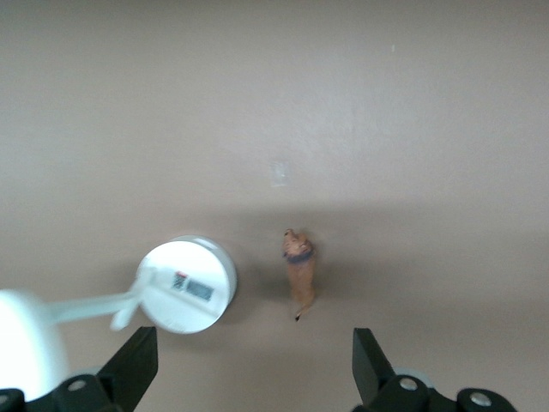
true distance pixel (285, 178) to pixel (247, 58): 0.150 m
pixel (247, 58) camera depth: 0.395 m
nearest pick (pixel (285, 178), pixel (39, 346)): pixel (39, 346)
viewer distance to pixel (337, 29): 0.380 m
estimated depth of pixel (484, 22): 0.361 m
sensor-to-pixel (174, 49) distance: 0.404 m
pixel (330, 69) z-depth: 0.386 m
